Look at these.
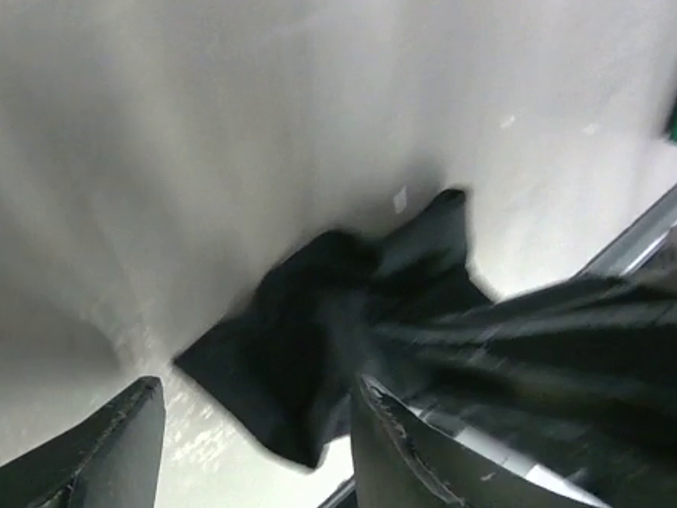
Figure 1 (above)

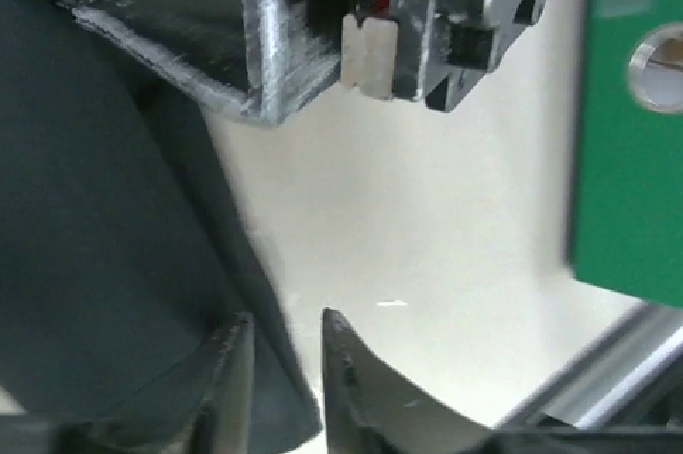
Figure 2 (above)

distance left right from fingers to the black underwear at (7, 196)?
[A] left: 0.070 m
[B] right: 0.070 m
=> A
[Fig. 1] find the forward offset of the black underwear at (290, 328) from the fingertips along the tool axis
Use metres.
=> 0.024 m.
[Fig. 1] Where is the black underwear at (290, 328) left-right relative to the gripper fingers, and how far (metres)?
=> Right: 0.010 m.
